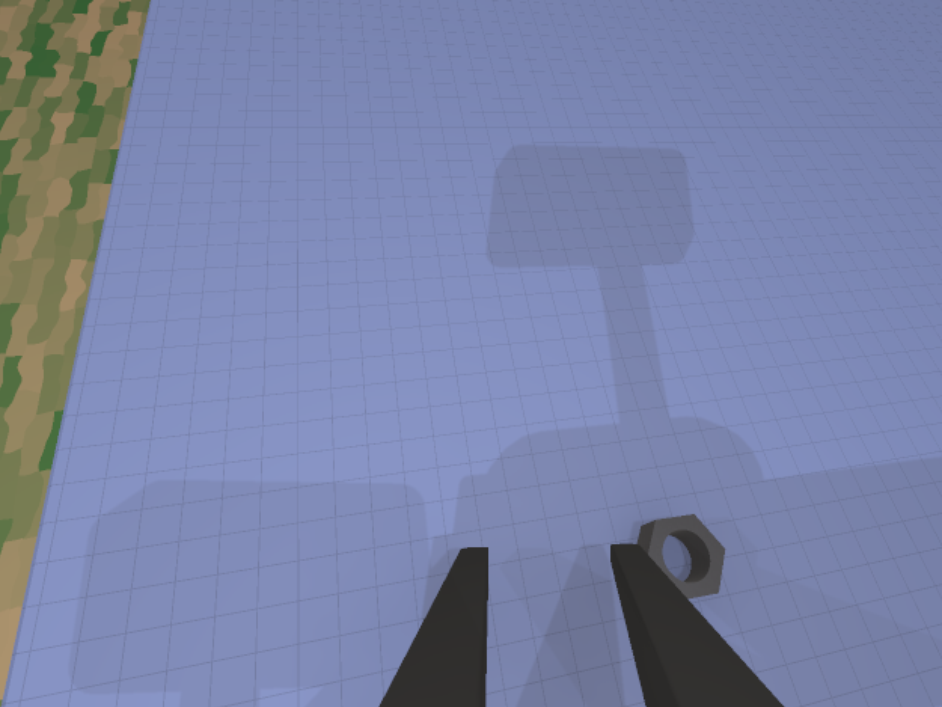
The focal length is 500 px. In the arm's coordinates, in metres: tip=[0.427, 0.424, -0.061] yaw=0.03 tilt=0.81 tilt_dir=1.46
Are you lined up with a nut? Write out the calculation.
Nut: at (697, 547)
Going straight down, the gripper lands at: (540, 557)
Error right in the image ≈ 0.041 m
Error up in the image ≈ 0.002 m
Image right, in the arm's axes = (cos(yaw), sin(yaw)) = (cos(0.03), sin(0.03)) = (1.000, 0.030)
Image up, in the arm's axes = (-sin(yaw), cos(yaw)) = (-0.030, 1.000)
Move = error right · image right + error up · image up = 0.041 · (1.000, 0.030) + 0.002 · (-0.030, 1.000) = (0.041, 0.003) m
Target = tip + move = (0.427, 0.424) + (0.041, 0.003) = (0.468, 0.427) m
Length of the move = √(0.041² + 0.003²) = 0.041 m
Lined up (within 0.02 m)? 0.041 ≥ 0.02, so no
